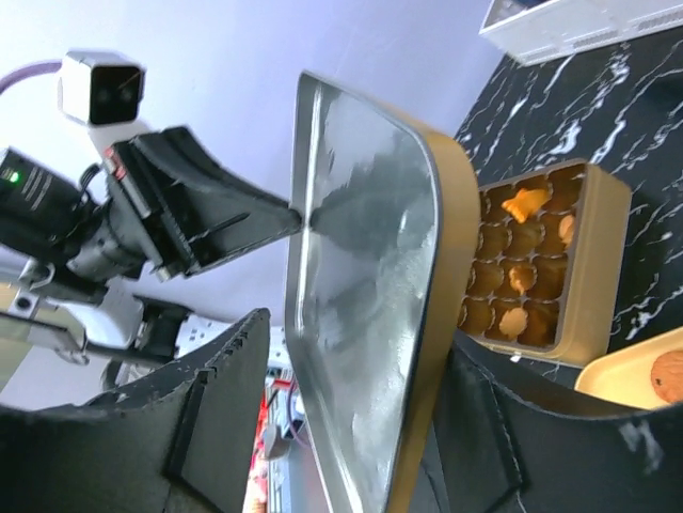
Nudge the orange cookie at column 667, row 368 a little rightward in the picture: are the lid at column 385, row 195 and the orange cookie at column 667, row 368 then closer together or further apart?
A: closer together B: further apart
B: further apart
Which way would a fan aimed from the lid at column 385, row 195 at the orange cookie at column 667, row 368 push the air, left or right as seen by the camera?
A: left B: right
B: right
Would the right arm have the shorter reach to the yellow tray at column 617, row 378, if arms stood at the photo's left and right edges?
A: yes B: no
A: yes
After turning this image 90 degrees to the left, is the yellow tray at column 617, row 378 in the top or bottom half?
A: bottom B: top
B: top
Cutting away the image from the top down, is the orange cookie at column 667, row 368 gone before the lid at column 385, row 195?
A: no B: yes
A: no
